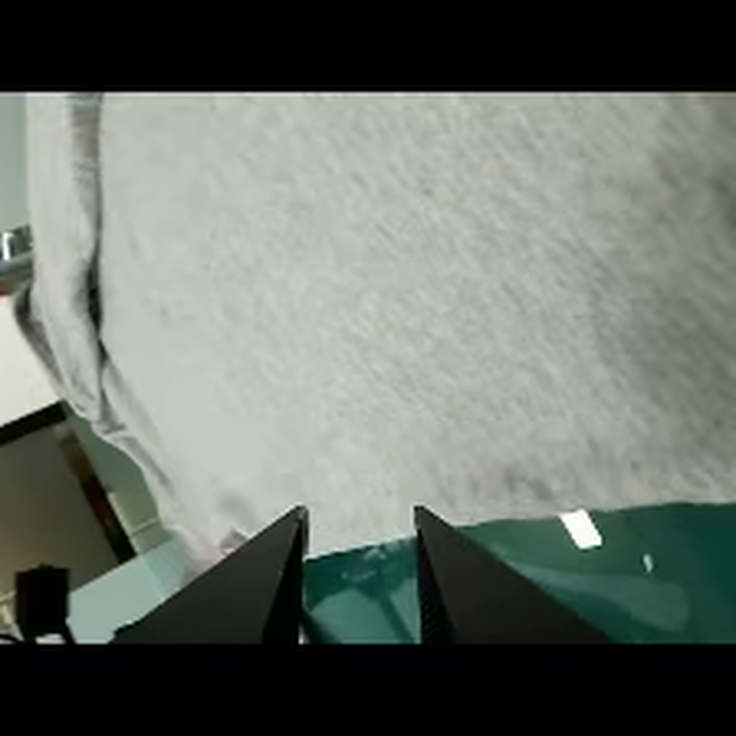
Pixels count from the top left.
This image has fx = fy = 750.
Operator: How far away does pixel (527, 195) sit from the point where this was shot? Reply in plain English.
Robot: It's roughly 17.0 cm from the lens.
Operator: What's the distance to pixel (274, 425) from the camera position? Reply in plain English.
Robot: It's 33.7 cm away.
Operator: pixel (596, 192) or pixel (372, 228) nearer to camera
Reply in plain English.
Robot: It's pixel (596, 192).
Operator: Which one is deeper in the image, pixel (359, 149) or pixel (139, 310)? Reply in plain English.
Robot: Pixel (139, 310), by depth.
